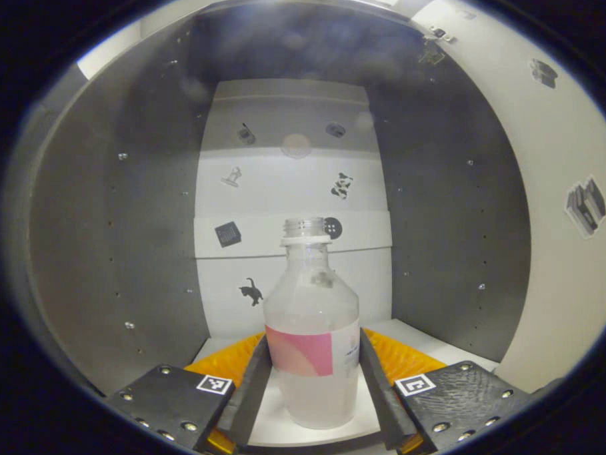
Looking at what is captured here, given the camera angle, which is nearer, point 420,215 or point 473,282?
point 473,282

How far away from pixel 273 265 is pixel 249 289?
0.07m

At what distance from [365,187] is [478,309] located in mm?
324

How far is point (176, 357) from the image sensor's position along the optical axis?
0.601ft

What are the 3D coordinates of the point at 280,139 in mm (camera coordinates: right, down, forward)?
(-48, -201, 396)

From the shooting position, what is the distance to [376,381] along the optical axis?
0.235ft

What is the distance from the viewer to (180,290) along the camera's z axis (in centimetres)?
26.0

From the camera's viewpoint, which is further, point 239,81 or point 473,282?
point 239,81

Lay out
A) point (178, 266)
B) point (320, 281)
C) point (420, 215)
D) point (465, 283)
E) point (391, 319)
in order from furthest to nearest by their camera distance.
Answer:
point (391, 319), point (420, 215), point (178, 266), point (465, 283), point (320, 281)

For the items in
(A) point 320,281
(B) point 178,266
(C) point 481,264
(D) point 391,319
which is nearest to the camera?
(A) point 320,281

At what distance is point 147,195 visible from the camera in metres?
0.19

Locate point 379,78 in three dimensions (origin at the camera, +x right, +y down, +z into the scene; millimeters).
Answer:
(168, -391, 351)

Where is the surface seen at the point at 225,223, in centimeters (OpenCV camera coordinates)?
(-14.0, -0.9, 36.5)

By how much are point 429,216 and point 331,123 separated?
1.001ft

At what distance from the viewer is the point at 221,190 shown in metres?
0.37

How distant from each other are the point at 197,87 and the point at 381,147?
1.313ft

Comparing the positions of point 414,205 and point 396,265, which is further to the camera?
point 396,265

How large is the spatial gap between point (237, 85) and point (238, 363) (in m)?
0.59

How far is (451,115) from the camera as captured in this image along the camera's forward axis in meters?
0.20

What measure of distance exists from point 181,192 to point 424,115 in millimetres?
408

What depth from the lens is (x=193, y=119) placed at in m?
0.30

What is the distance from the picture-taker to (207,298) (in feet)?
1.14

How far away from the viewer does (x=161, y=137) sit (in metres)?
0.20
